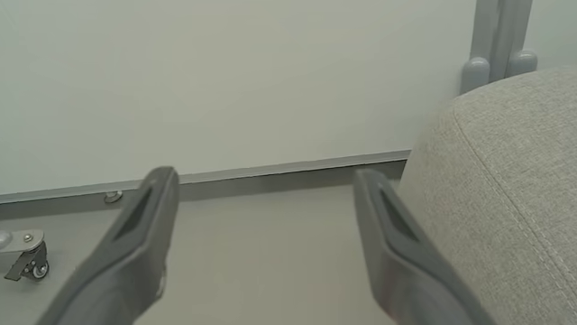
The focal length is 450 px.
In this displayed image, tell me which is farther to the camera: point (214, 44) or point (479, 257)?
point (214, 44)

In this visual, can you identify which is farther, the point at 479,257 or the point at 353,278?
the point at 353,278

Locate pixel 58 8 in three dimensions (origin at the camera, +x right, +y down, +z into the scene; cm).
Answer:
(-33.2, -22.2, 60.1)

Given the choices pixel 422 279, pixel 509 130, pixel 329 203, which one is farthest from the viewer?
pixel 329 203

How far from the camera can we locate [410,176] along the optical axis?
45.1cm

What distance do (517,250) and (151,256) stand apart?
0.905 ft

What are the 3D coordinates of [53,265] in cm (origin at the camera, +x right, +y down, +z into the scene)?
(-41.4, 18.4, 75.3)

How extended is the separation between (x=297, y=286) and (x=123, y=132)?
38.2 cm

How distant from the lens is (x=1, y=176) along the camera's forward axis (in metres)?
0.775

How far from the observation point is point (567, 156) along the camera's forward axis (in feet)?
1.041

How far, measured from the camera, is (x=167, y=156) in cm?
76.6

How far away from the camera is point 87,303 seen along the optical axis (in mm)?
71

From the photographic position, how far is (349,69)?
2.249 feet

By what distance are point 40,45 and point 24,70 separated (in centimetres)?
5.5

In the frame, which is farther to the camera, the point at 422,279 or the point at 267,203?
the point at 267,203

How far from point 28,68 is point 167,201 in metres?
0.691

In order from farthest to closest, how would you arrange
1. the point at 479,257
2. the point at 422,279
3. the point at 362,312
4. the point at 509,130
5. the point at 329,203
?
the point at 329,203 > the point at 362,312 > the point at 509,130 > the point at 479,257 > the point at 422,279

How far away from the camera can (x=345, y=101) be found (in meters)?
0.720

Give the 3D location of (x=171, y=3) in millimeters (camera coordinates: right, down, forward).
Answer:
(-166, -227, 609)

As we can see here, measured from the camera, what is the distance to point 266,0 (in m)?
0.616

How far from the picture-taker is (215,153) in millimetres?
770

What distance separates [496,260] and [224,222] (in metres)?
0.554

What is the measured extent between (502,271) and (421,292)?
0.254m
